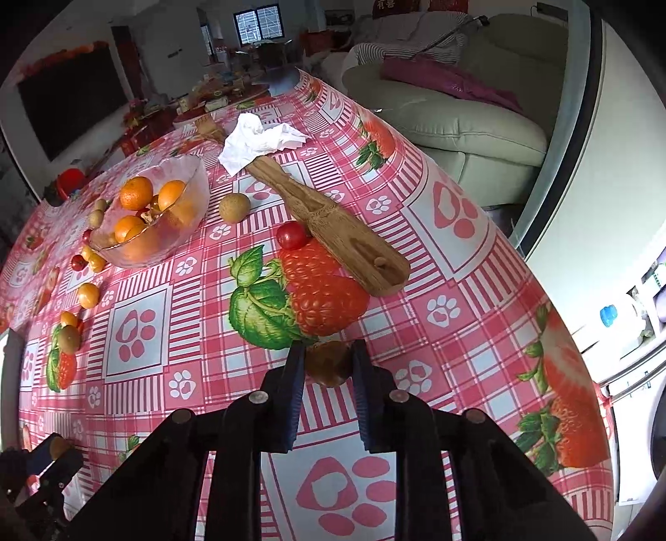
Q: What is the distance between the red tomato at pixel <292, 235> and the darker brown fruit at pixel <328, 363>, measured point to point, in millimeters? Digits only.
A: 86
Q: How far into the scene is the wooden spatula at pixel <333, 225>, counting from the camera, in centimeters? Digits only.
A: 17.0
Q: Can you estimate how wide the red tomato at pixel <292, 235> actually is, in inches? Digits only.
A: 0.8
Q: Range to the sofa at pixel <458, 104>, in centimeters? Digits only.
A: 44.9
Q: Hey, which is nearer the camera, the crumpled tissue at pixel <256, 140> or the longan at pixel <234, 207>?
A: longan
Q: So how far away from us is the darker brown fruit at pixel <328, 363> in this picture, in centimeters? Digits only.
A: 11.3
